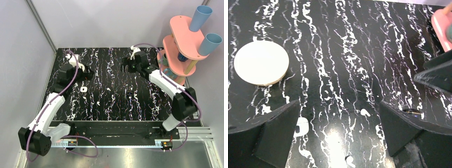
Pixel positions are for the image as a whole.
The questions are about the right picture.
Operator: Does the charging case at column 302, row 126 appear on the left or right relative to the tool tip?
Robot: left
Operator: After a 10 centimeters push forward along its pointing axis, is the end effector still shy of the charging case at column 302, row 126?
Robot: nope
